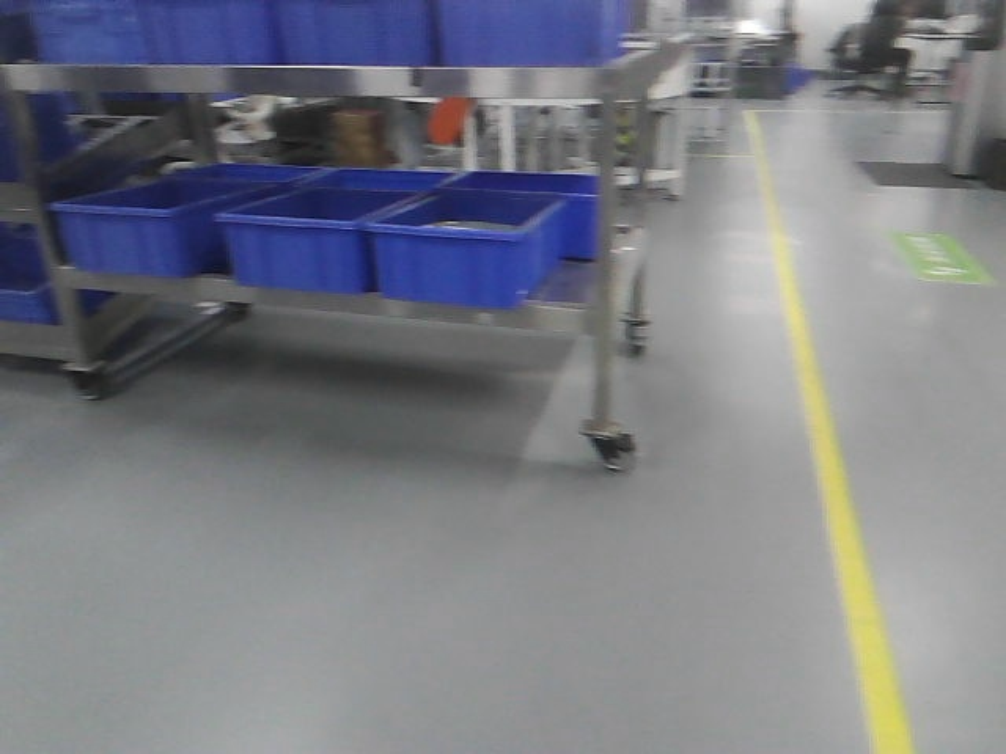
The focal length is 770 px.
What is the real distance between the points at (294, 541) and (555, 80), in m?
1.068
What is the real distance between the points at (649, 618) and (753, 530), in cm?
35.5
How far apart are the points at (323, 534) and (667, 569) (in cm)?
70.6
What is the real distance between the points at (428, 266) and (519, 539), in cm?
61.0
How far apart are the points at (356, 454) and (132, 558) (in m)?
0.566
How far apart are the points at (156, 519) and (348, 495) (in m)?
0.411
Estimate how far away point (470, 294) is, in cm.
165.1
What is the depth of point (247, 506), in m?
1.704
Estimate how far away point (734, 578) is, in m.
1.456
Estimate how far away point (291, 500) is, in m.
1.735
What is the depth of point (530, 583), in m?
1.449
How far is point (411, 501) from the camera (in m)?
1.713
